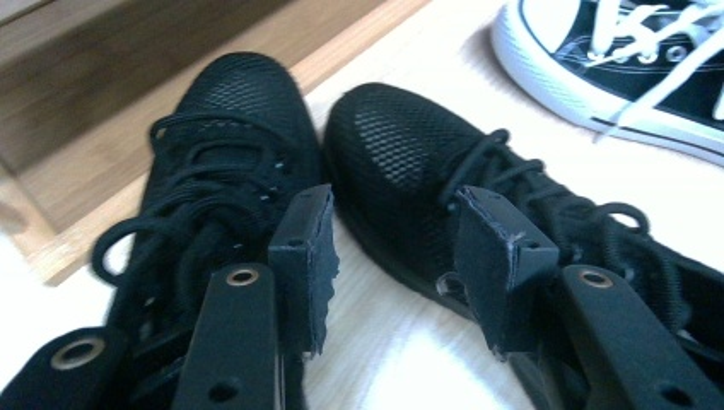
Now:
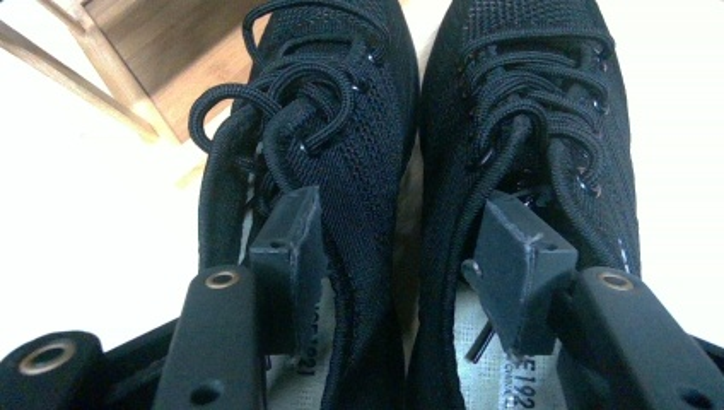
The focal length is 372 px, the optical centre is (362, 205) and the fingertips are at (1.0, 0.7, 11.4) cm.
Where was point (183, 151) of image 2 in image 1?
[61, 241]
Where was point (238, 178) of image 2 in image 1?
[141, 306]
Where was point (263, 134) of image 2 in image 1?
[171, 261]
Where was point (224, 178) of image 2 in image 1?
[130, 307]
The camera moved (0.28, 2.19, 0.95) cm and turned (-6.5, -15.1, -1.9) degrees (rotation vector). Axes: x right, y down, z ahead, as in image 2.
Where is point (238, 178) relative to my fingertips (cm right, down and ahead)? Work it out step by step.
Match in image 1: (141, 306)
Lens distortion: small
With the camera's turn undone = (141, 306) rotated by (6.5, 15.1, 1.9) degrees = (259, 249)
Disparity in y = 249 − 178 = 71 px
Pixels from centre = 249 − 205 = 44 px
Depth = (focal length × move down − pixels from centre × move ahead) / disparity = (372 × 2.19 − 44 × 0.95) / 71 = (814.68 − 41.8) / 71 = 772.88 / 71 = 10.9 cm
Right of the camera = (x − centre x) × depth / focal length = (238 − 362) × 10.9 / 372 = -3.6 cm
Down from the camera = (y − centre y) × depth / focal length = (178 − 205) × 10.9 / 372 = -0.8 cm
Offset = (right, down, depth) − fingertips = (-3.6, -0.8, 10.9) − (1.0, 0.7, 11.4) = (-4.6, -1.5, -0.5) cm
Between the fingers? maybe
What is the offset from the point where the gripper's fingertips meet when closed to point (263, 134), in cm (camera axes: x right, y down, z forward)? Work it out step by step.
Match in image 1: (171, 261)
Lens distortion: small
With the camera's turn undone = (171, 261) rotated by (6.5, 15.1, 1.9) degrees = (283, 211)
Disparity in y = 211 − 134 = 77 px
Pixels from centre = 211 − 205 = 6 px
Depth = (focal length × move down − pixels from centre × move ahead) / disparity = (372 × 2.19 − 6 × 0.95) / 77 = (814.68 − 5.7) / 77 = 808.98 / 77 = 10.5 cm
Right of the camera = (x − centre x) × depth / focal length = (263 − 362) × 10.5 / 372 = -2.8 cm
Down from the camera = (y − centre y) × depth / focal length = (134 − 205) × 10.5 / 372 = -2.0 cm
Offset = (right, down, depth) − fingertips = (-2.8, -2.0, 10.5) − (1.0, 0.7, 11.4) = (-3.8, -2.7, -0.9) cm
Between the fingers? no
